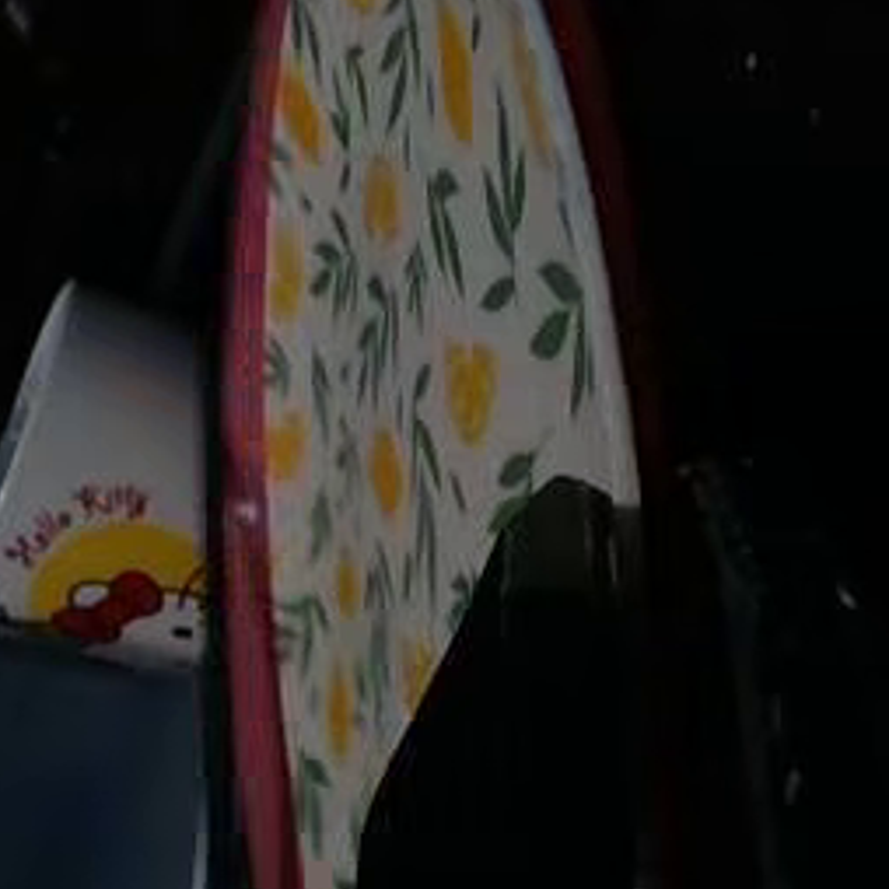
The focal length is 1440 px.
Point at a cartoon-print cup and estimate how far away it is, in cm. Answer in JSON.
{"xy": [82, 558], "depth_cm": 32.2}
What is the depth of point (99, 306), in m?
0.35
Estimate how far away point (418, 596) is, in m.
0.18
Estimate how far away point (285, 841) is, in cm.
23.4
